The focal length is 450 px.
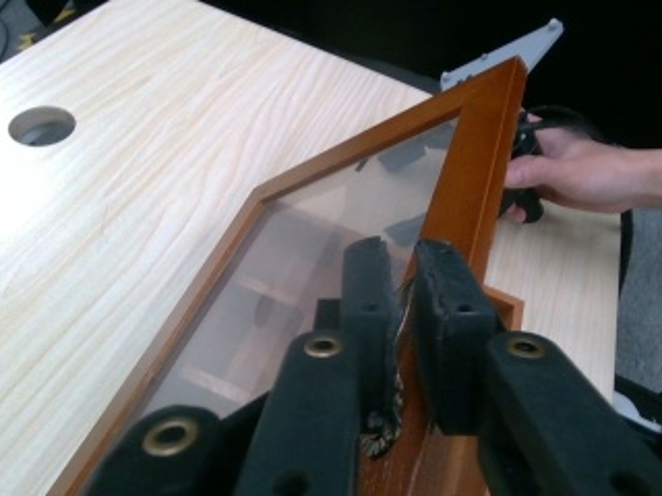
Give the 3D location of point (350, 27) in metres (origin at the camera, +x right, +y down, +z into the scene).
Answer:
(0.030, -0.324, 0.658)

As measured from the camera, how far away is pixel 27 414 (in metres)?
0.273

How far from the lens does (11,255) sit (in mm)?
327

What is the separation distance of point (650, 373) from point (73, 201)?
4.384 feet

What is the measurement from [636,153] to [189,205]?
1.163 ft

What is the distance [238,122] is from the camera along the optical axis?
1.418 ft

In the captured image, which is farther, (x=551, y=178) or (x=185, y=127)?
(x=185, y=127)

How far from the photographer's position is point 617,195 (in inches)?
13.08

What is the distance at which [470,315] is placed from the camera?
7.5cm

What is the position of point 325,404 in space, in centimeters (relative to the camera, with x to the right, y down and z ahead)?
(-0.1, 2.1, 6.1)

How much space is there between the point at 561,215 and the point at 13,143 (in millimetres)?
493

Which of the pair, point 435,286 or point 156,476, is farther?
point 435,286

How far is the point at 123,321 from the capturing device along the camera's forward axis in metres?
0.312

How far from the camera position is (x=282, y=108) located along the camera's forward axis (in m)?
0.453

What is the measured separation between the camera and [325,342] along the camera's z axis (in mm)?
74

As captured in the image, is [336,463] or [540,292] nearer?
[336,463]

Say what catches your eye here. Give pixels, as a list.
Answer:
- glass pane (311, 249)

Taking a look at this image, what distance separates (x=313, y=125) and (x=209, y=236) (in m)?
0.162
